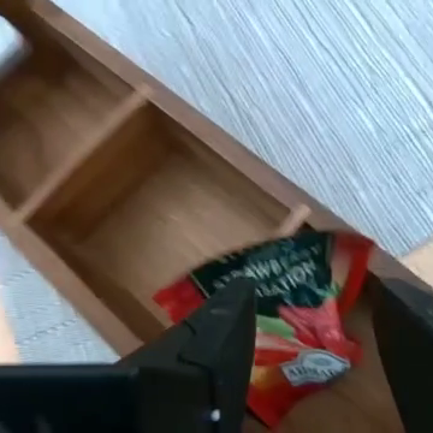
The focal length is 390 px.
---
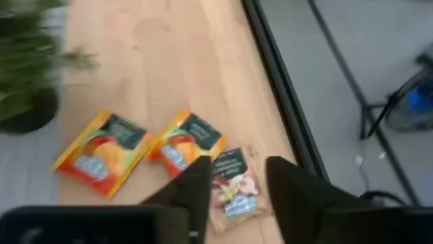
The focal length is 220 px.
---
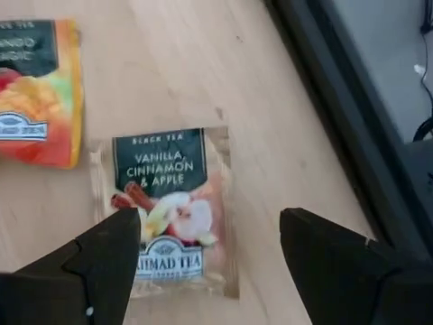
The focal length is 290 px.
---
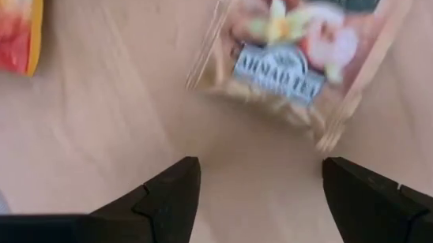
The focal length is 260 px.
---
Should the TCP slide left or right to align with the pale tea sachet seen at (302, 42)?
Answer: Right
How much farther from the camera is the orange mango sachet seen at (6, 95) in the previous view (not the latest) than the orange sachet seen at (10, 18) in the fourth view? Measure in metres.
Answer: 0.046 metres
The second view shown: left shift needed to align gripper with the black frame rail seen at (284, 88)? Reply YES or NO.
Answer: NO
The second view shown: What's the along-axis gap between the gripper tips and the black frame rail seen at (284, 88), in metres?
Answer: 0.183 metres
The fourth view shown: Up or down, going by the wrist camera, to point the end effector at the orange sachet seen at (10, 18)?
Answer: Up
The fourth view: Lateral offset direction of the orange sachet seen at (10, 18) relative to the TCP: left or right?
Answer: Left
